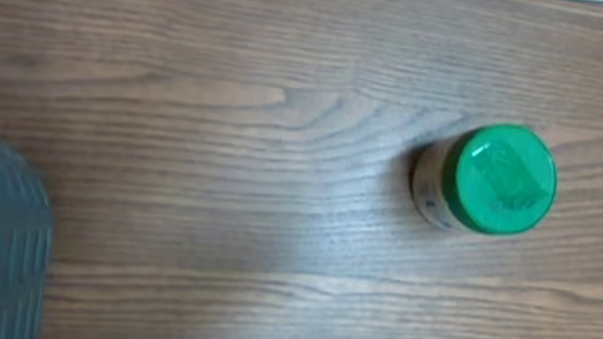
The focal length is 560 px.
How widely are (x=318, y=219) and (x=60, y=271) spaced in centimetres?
16.0

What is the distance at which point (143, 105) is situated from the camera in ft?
1.24

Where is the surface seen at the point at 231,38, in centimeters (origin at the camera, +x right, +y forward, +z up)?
(-4.4, 38.7, 8.5)

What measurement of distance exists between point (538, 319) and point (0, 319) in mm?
337

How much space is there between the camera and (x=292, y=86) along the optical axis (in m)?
0.39

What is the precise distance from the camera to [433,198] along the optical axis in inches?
13.38

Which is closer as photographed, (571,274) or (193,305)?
(193,305)

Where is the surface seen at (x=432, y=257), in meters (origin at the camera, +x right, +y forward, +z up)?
(0.094, 0.389, -0.063)

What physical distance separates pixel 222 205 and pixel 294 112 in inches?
3.07

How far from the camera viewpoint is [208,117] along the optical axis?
1.250ft

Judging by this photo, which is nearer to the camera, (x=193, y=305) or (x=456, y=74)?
(x=193, y=305)

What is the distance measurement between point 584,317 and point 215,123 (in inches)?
12.17

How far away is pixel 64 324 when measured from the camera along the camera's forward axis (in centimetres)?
36.4

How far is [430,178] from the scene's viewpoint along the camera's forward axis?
1.123 feet

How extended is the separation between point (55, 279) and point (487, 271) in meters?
0.28

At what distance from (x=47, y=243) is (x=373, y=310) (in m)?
0.20

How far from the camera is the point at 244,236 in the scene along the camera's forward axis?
37.8 centimetres

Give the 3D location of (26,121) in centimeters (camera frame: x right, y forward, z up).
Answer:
(-16.2, 37.1, 2.8)

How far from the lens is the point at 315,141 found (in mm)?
387

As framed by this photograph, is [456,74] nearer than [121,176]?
No

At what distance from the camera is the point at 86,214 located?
0.37 m
